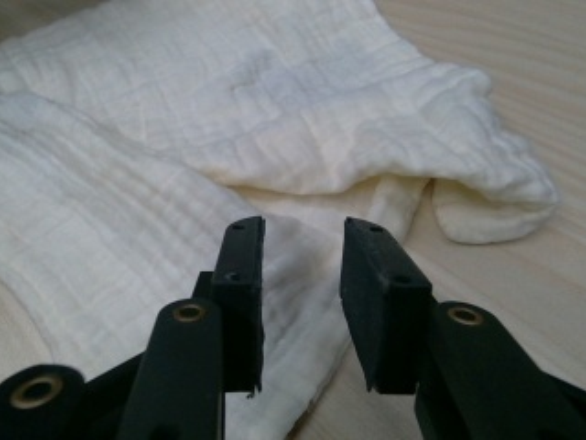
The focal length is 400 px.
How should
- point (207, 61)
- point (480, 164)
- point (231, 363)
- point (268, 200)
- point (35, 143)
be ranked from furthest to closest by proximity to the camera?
point (207, 61)
point (35, 143)
point (268, 200)
point (480, 164)
point (231, 363)

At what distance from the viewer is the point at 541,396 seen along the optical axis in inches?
2.11

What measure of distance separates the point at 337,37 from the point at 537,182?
0.431 feet

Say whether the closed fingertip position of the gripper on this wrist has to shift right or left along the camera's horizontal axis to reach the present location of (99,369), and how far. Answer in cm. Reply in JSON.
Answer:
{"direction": "left", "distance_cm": 6.9}

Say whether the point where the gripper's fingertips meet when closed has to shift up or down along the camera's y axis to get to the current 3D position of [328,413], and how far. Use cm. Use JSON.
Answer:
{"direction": "down", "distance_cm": 5.4}

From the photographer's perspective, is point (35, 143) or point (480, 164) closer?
point (480, 164)

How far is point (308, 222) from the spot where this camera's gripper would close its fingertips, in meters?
0.05

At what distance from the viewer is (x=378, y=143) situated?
155 mm

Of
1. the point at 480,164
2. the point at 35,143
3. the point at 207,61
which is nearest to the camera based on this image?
the point at 480,164

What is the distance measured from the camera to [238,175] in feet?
0.55

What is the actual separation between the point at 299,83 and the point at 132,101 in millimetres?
89

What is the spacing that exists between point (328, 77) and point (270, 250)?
0.10 meters

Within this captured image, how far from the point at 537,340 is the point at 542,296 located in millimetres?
16

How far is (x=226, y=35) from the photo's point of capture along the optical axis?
0.23 meters

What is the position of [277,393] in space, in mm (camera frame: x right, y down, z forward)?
(-5, 57, 130)

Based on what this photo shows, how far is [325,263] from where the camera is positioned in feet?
0.50

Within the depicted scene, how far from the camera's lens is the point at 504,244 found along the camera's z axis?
6.04 inches

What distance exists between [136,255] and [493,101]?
0.17 metres

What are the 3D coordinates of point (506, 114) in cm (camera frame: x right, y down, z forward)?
(9.6, -4.8, 18.7)

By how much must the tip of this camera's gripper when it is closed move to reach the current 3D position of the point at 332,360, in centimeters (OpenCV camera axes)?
(1.3, 4.0, 2.2)

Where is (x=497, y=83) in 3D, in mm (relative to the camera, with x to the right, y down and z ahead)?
(97, -65, 197)

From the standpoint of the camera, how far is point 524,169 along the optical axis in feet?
0.48

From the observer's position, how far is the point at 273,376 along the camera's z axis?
133 millimetres

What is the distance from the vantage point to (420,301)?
7.3 cm

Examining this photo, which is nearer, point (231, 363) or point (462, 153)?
point (231, 363)

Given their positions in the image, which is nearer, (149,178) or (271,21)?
(149,178)
